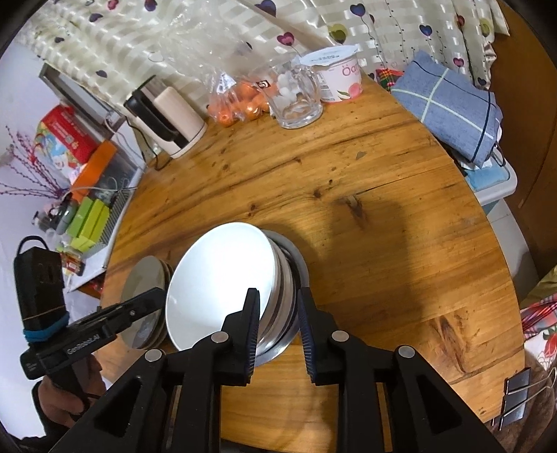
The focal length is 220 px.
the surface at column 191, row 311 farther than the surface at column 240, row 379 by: 0.099 m.
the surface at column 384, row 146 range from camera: 0.240 m.
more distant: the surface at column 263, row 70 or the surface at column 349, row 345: The surface at column 263, row 70.
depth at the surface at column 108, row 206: 0.624 m.
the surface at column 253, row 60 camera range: 0.417 m.
